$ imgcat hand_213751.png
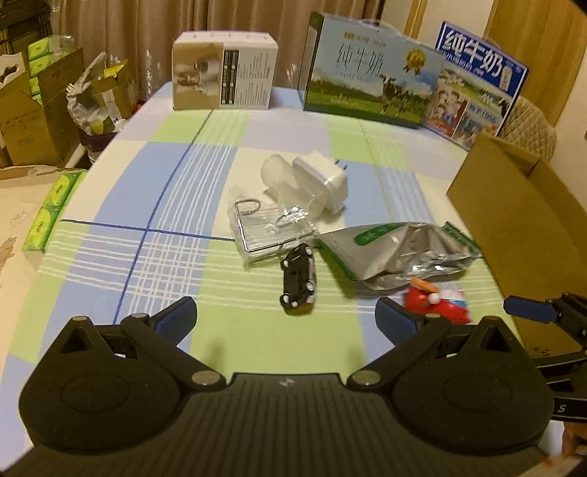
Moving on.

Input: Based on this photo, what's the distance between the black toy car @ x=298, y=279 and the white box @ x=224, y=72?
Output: 37.7 centimeters
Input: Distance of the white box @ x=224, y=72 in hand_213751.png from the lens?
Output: 40.2 centimeters
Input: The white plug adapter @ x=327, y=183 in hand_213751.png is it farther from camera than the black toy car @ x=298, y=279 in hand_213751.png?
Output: yep
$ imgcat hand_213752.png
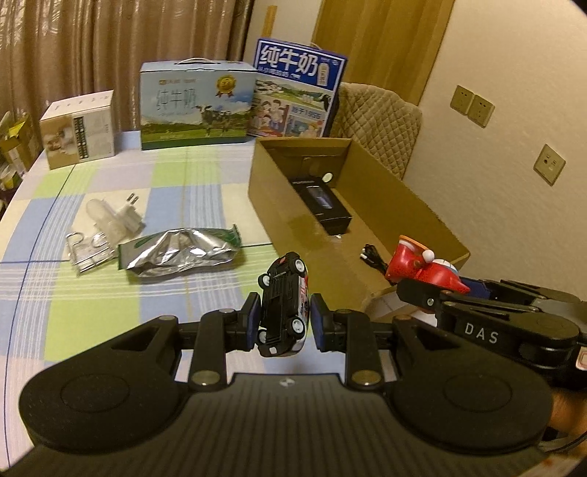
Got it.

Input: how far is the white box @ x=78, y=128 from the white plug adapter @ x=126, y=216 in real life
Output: 30.7 centimeters
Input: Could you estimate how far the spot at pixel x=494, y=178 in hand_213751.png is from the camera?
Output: 28.6 centimeters
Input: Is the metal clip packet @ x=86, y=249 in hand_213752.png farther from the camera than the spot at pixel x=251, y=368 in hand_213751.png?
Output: yep
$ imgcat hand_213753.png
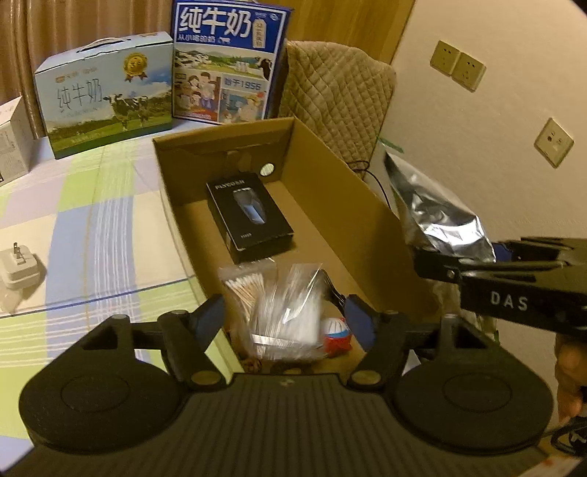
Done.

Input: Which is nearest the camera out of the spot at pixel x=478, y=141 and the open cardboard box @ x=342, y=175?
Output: the open cardboard box @ x=342, y=175
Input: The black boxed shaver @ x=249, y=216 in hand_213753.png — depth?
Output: 35.3 centimeters
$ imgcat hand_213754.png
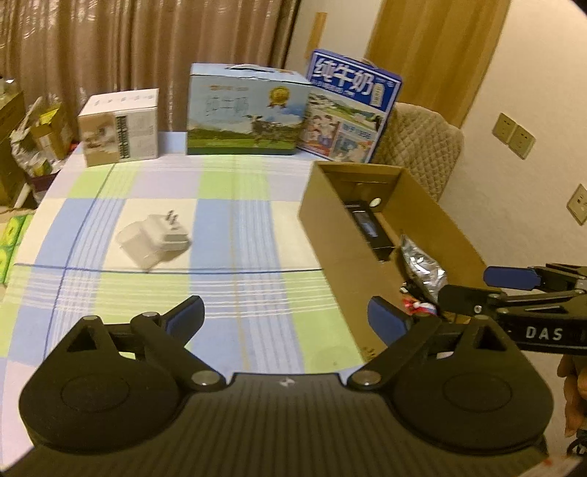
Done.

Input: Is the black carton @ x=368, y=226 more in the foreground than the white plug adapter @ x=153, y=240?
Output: nope
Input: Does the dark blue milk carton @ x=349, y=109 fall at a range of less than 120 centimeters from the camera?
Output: yep
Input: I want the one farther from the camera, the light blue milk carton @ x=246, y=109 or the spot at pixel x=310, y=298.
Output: the light blue milk carton @ x=246, y=109
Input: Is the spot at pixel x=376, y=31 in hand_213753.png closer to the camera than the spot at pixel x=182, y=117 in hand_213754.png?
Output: yep
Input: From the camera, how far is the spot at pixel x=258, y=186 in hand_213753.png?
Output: 39.3 centimeters
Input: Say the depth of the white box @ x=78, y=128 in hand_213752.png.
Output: 44.2 centimeters
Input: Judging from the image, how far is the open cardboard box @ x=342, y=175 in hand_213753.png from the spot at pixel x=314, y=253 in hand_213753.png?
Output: 12.0 centimeters
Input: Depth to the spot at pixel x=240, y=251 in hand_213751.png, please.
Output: 25.4 centimeters
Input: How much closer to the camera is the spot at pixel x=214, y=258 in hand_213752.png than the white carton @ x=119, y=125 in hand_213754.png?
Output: 8.5 centimeters
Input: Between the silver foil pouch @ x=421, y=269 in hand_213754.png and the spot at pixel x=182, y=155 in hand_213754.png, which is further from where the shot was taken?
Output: the spot at pixel x=182, y=155 in hand_213754.png
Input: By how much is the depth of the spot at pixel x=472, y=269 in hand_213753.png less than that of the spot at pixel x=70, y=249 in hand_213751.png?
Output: 10.2 centimeters
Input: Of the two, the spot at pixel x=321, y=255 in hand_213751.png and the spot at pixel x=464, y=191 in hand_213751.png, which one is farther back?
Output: the spot at pixel x=464, y=191 in hand_213751.png
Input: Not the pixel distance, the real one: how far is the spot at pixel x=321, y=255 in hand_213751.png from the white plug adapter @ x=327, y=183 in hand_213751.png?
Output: 7.3 centimeters
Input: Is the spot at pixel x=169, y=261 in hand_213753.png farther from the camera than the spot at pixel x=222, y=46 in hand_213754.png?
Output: nope
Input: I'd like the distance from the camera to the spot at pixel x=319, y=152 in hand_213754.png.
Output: 71.4 centimeters
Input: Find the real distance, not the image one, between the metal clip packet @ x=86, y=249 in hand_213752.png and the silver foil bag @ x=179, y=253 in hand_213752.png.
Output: 15.7 centimeters
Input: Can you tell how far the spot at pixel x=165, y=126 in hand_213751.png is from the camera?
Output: 39.9 centimeters
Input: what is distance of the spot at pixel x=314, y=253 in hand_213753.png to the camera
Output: 39.5 centimeters
